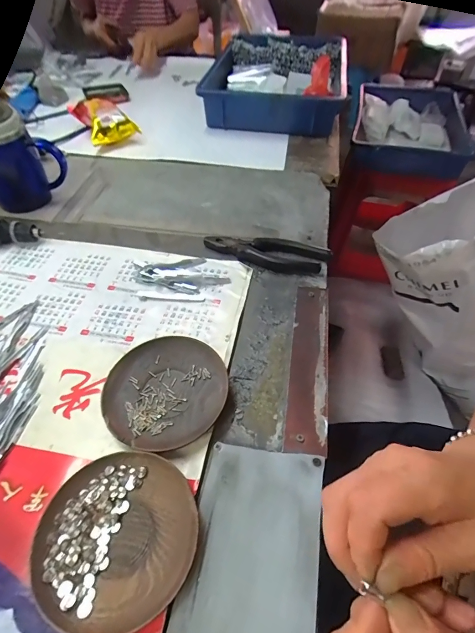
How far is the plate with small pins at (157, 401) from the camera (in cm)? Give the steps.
Edge pixels: (101, 392), (228, 392)
Real size across the view ~ 12.2 cm
Size in the image = 228 - 101 = 127 px
Focal length ~ 360 px
Depth = focal length * real size / size in the image = 360 * 12.2 / 127 = 34.6 cm
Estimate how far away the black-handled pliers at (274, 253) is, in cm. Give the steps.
Edge pixels: (203, 238), (328, 261)
Real size across the view ~ 16.7 cm
Size in the image = sqrt((328 - 203)**2 + (261 - 238)**2) = 127 px
Depth = focal length * real size / size in the image = 360 * 16.7 / 127 = 47.3 cm
